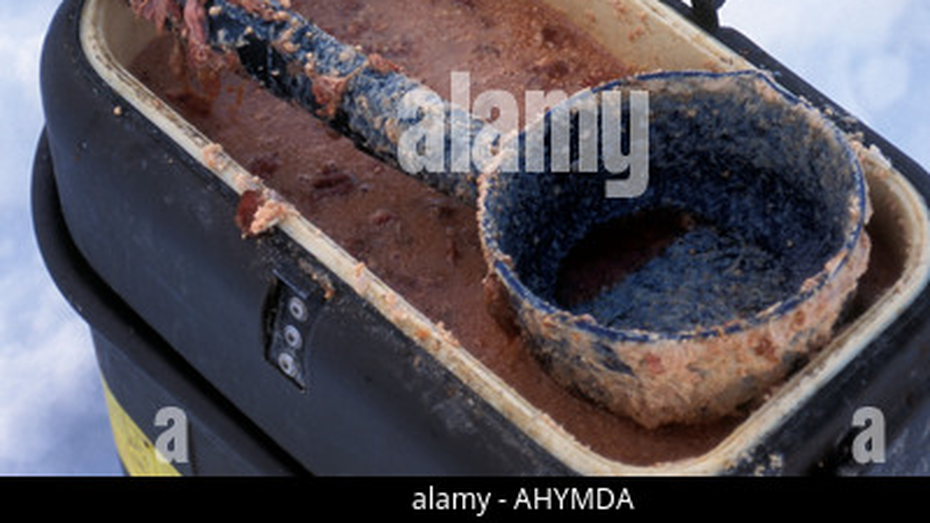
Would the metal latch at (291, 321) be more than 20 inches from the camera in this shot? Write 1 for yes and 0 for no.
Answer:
1
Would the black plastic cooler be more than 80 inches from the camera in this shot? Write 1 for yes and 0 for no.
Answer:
0
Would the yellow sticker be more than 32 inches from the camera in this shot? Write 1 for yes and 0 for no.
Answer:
1
